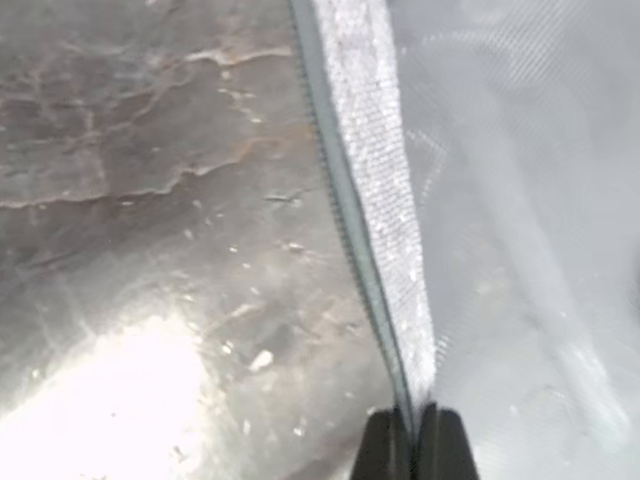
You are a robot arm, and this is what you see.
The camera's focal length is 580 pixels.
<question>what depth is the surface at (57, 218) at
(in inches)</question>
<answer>The surface at (57, 218) sits about 4.6 in away.</answer>
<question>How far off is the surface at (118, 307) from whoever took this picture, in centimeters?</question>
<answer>The camera is 12.7 cm from the surface at (118, 307).</answer>
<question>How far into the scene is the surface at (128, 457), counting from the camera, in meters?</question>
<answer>0.136 m or so.</answer>
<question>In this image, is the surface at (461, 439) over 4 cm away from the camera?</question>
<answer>Yes</answer>
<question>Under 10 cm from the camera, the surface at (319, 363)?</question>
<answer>No</answer>
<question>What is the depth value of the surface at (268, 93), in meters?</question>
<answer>Its depth is about 0.130 m.</answer>
